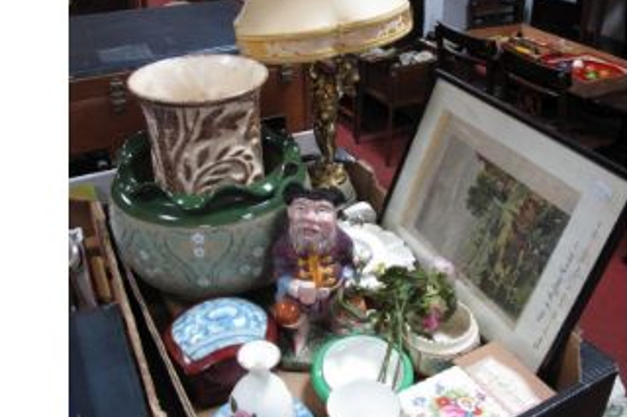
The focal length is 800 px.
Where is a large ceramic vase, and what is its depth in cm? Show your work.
Position in the image: (202, 224)
Opposite edges: (114, 233), (285, 214)
Size in the image = sqrt((285 - 114)^2 + (233 - 214)^2) = 172 px
Real size: about 22.6 cm
Depth = focal length * real size / size in the image = 800 * 22.6 / 172 = 105.1 cm
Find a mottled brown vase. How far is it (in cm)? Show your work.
Position in the image: (202, 120)
Opposite edges: (191, 55), (214, 188)
Size in the image = sqrt((214 - 191)^2 + (188 - 55)^2) = 135 px
Real size: about 18.0 cm
Depth = focal length * real size / size in the image = 800 * 18.0 / 135 = 106.7 cm
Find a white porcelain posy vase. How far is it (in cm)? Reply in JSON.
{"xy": [259, 398], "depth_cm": 85.5}
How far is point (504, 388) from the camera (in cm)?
94.0
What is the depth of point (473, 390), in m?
0.936
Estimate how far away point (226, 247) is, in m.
1.048
